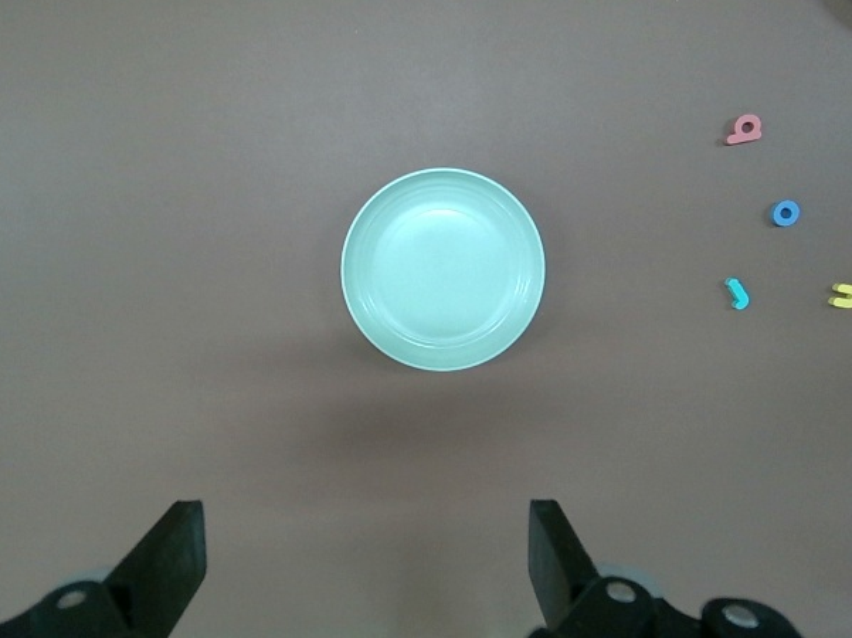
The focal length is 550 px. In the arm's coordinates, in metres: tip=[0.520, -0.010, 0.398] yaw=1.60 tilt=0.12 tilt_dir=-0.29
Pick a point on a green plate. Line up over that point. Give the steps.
Green plate: at (443, 268)
Spot straight below the gripper: (406, 286)
Offset right in the image ~ 0.037 m
Offset up in the image ~ 0.017 m
Image right, in the arm's axes = (cos(yaw), sin(yaw)) = (cos(1.60), sin(1.60)) = (-0.029, 1.000)
Image up, in the arm's axes = (-sin(yaw), cos(yaw)) = (-1.000, -0.029)
Move = offset right * image right + offset up * image up = 0.037 * (-0.029, 1.000) + 0.017 * (-1.000, -0.029) = (-0.018, 0.037) m
Goal = tip + move = (0.520, -0.010) + (-0.018, 0.037) = (0.502, 0.027) m
Distance to move = sqrt((-0.018)**2 + 0.037**2) = 0.041 m
Already lined up (within 0.02 m)? 0.041 >= 0.02, so no
